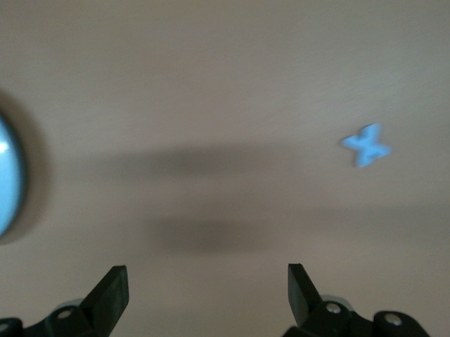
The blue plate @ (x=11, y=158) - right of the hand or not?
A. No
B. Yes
A. No
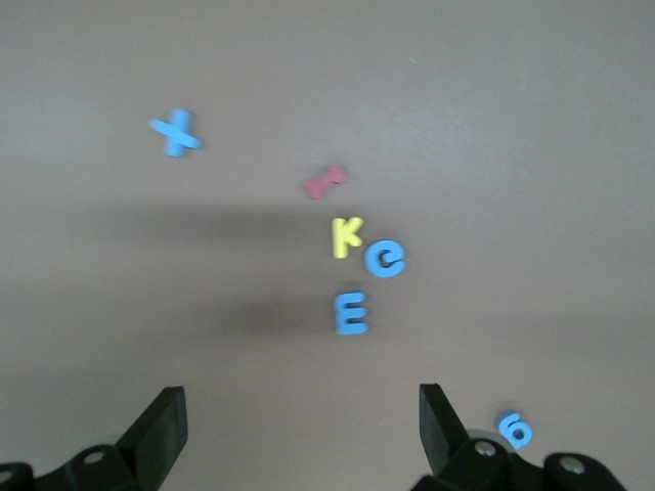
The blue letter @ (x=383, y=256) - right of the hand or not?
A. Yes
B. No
A. Yes
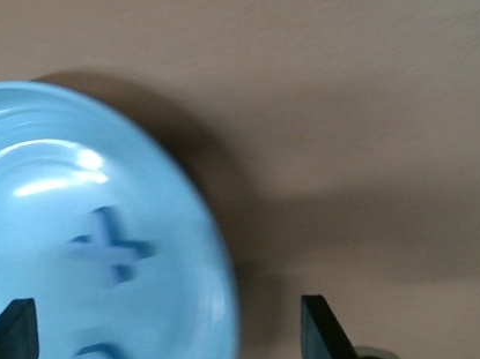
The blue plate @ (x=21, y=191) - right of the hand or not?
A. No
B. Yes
A. No
